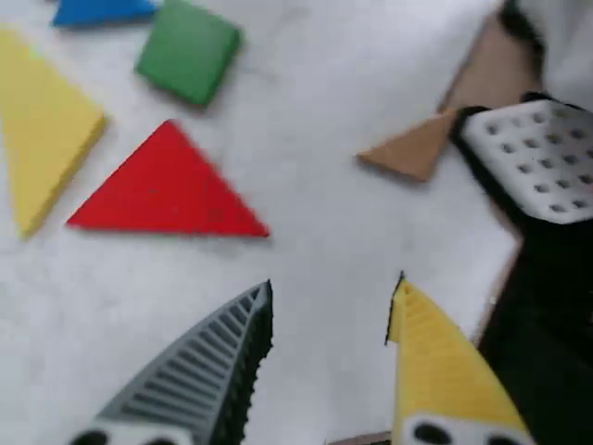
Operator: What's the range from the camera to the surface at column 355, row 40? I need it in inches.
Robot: 6.6 in
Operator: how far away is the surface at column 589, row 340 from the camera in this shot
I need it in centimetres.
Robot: 17.5 cm
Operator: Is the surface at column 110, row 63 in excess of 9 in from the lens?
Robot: nope
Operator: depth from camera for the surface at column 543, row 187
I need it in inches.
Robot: 6.7 in
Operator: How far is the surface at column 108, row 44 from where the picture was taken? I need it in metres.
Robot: 0.176 m
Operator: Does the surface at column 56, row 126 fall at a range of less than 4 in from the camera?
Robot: nope
